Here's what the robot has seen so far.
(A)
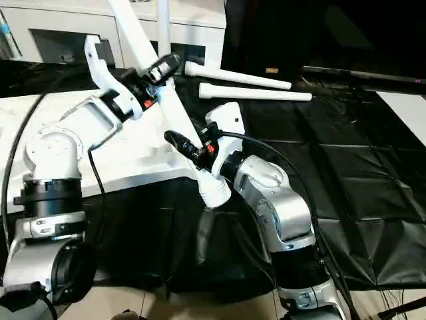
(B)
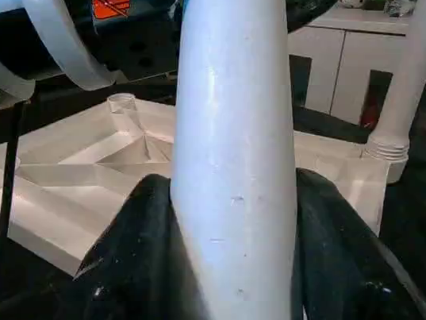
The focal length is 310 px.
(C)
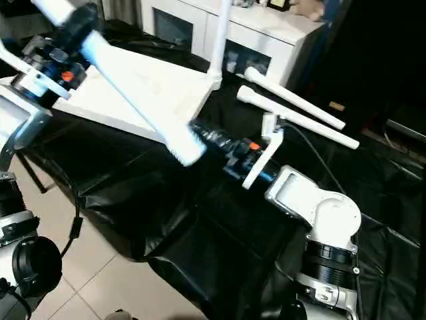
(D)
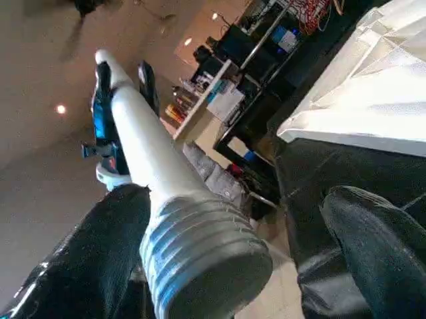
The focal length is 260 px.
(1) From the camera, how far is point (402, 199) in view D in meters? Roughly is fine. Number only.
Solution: 0.25
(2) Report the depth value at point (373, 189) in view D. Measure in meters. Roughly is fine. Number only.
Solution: 0.28
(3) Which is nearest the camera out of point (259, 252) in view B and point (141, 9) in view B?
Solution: point (259, 252) in view B
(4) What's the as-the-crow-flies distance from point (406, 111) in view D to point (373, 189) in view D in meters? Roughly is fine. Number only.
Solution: 0.09
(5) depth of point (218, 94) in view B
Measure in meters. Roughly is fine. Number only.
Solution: 0.09
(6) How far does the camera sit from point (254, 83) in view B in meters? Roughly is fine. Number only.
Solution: 0.09
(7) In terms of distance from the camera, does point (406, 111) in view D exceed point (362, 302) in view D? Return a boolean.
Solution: true
